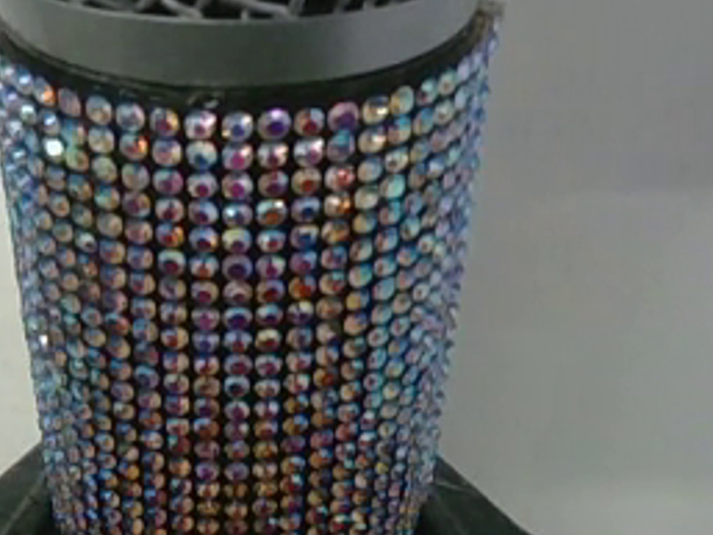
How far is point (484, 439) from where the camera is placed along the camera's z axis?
0.721 ft

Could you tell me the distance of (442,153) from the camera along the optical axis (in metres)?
0.085

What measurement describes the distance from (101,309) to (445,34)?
0.033 meters

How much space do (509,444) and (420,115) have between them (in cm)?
14.9

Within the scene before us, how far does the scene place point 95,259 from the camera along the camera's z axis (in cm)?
8.2

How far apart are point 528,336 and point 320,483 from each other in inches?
4.74

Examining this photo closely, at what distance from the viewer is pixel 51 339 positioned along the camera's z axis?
0.089 m

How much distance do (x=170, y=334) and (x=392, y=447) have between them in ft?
0.079

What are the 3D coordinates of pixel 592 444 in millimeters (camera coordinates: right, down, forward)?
(47, 35, 220)

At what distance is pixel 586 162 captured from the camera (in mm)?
190

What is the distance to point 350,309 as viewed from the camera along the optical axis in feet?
0.279

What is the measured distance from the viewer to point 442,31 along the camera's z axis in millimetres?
82

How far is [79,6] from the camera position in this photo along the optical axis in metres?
0.072

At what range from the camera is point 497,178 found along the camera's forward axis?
191mm

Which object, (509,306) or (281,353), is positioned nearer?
(281,353)

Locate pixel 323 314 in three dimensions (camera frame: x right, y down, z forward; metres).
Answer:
(-0.003, 0.004, 0.084)

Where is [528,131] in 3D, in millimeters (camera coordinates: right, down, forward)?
(28, -22, 187)

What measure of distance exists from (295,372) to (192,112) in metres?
0.023

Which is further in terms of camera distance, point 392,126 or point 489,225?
point 489,225

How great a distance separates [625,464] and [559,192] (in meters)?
0.063

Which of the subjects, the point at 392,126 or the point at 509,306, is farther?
the point at 509,306
